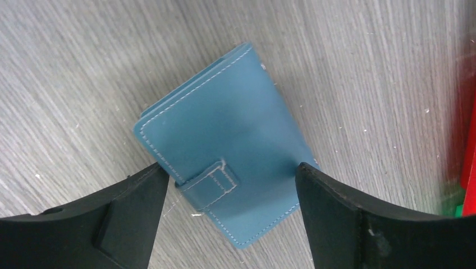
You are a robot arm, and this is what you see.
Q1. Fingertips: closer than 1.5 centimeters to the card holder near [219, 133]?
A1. No.

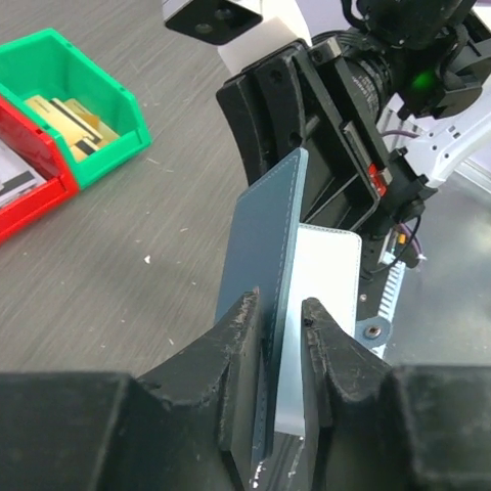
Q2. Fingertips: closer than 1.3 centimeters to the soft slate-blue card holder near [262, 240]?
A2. No.

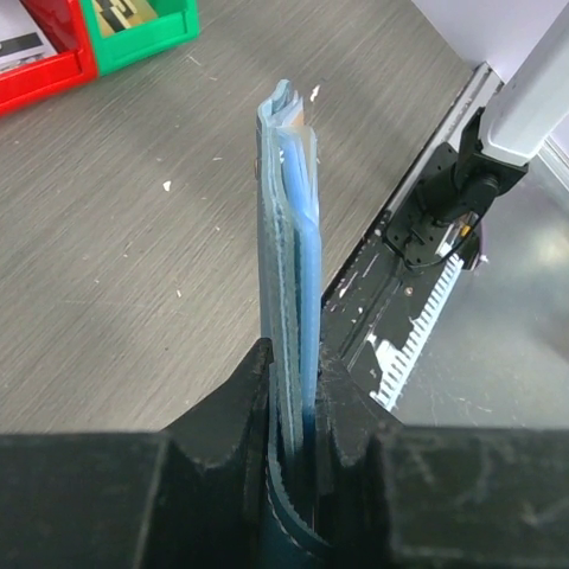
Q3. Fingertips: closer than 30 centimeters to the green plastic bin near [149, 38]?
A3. No.

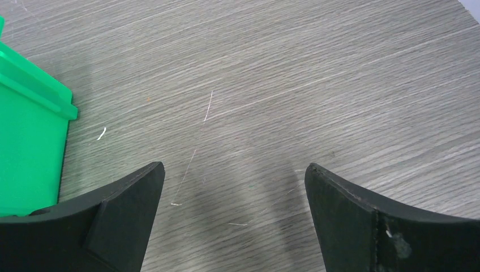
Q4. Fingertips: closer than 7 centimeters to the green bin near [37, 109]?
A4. No.

